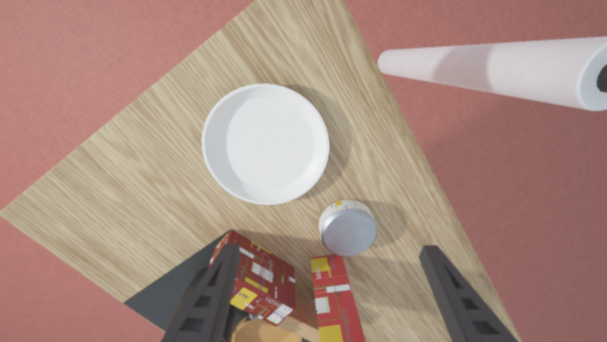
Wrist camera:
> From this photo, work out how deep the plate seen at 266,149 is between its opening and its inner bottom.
0.015 meters
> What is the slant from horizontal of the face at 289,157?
0°
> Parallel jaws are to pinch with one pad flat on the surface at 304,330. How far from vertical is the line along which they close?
2°
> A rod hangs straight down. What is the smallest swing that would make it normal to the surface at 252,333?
2°
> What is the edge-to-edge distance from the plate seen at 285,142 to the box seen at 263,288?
0.066 meters
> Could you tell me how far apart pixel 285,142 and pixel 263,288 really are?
0.202 meters
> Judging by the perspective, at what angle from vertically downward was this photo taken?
23°
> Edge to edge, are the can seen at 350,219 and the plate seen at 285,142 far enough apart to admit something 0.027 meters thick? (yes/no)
yes
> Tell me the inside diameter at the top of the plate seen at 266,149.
0.157 meters
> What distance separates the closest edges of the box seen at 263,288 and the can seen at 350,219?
0.077 meters
